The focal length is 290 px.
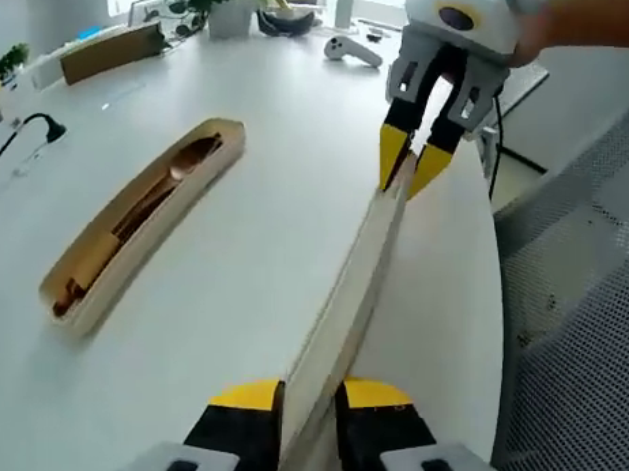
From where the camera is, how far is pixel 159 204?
0.198 metres

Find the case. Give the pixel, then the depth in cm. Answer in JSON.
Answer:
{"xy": [147, 219], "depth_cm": 17.7}

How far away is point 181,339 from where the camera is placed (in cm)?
15.0

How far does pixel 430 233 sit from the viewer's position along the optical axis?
0.732ft

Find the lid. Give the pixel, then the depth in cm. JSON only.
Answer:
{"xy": [353, 298], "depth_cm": 15.3}

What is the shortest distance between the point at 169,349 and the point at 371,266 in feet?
0.430

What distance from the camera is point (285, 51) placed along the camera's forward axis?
1.900ft

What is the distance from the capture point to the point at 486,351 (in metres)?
0.157

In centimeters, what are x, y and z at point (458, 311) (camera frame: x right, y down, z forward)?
(9.9, 5.2, 17.7)

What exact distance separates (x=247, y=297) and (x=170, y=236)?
0.081m

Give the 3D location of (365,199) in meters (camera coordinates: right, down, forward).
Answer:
(0.043, -0.031, 0.241)

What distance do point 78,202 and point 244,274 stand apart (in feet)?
0.663

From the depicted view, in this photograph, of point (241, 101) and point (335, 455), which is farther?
point (241, 101)

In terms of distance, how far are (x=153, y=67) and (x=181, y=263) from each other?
1.915 ft

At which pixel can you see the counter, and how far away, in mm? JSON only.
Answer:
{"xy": [236, 312], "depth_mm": 166}

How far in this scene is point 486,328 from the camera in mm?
168

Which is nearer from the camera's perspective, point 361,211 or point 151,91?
point 361,211

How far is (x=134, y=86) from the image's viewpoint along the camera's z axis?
0.418 metres

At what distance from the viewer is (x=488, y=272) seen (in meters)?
0.201

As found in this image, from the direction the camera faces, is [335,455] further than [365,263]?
No
